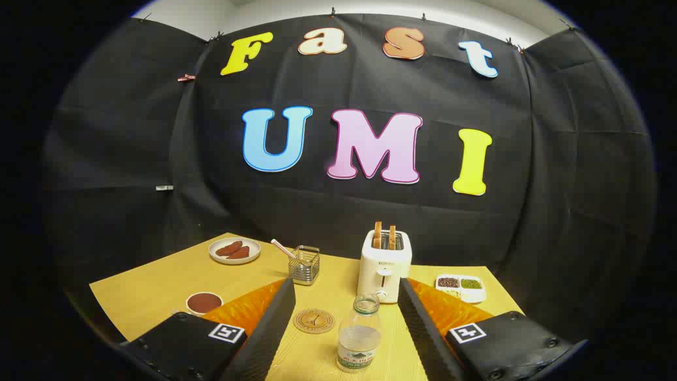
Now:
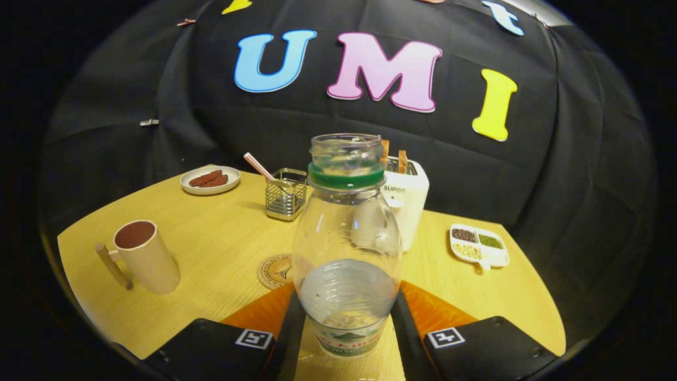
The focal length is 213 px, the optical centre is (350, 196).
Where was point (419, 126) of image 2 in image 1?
[407, 195]
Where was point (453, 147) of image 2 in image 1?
[437, 209]
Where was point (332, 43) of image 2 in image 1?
[327, 121]
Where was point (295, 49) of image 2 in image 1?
[296, 128]
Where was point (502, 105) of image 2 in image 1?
[479, 162]
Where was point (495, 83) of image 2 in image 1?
[471, 141]
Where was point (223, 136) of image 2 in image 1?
[234, 205]
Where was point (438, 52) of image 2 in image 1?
[419, 121]
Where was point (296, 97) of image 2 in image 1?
[301, 176]
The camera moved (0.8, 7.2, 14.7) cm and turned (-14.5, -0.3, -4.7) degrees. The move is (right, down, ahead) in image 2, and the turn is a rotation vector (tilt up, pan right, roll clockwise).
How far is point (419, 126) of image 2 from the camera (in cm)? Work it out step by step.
Same point in image 1: (407, 195)
Lens distortion: too large to triangulate
Estimated depth ≈ 61.2 cm
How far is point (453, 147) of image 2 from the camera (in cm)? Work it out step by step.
Same point in image 1: (437, 209)
Lens distortion: too large to triangulate
Estimated depth ≈ 62.7 cm
